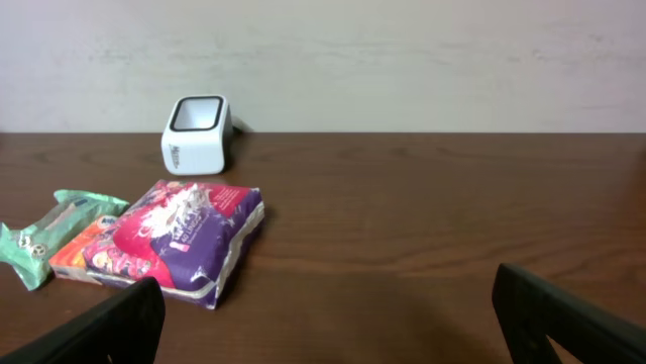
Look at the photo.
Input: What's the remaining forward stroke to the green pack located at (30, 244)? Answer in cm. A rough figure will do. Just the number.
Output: 18
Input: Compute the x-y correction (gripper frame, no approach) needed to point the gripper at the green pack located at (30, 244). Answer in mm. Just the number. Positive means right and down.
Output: [-278, 113]
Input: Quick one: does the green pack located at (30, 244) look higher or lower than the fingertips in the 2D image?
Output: higher
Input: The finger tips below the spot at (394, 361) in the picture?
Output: no
